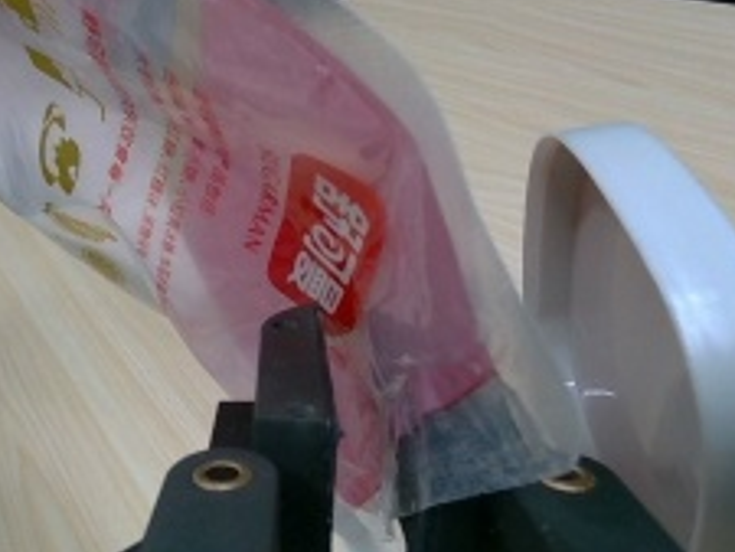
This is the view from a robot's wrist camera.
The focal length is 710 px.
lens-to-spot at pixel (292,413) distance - 76 mm
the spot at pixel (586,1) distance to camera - 571 mm
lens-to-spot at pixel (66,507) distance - 299 mm
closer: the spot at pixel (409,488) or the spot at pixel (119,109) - the spot at pixel (409,488)
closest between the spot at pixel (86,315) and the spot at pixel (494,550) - the spot at pixel (494,550)
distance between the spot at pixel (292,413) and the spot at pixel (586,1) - 569 mm
